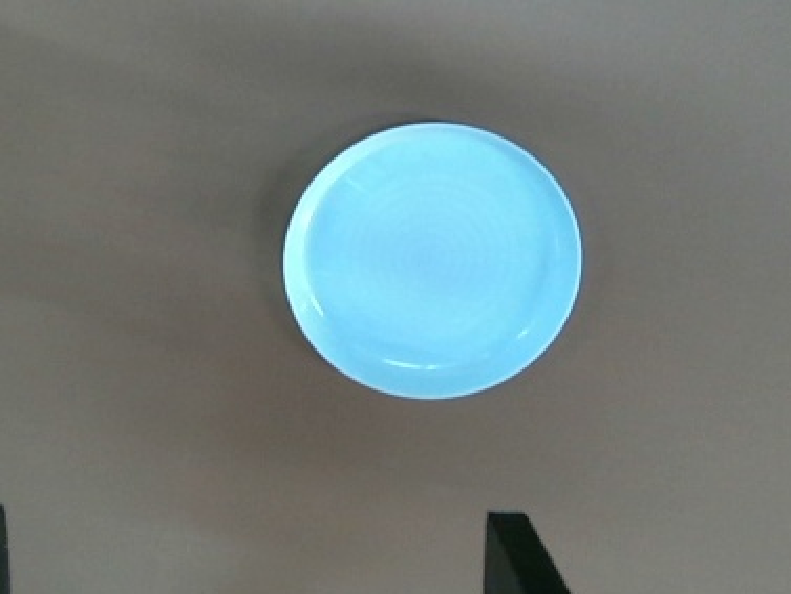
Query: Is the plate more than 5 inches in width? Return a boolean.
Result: true
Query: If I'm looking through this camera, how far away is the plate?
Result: 20 inches
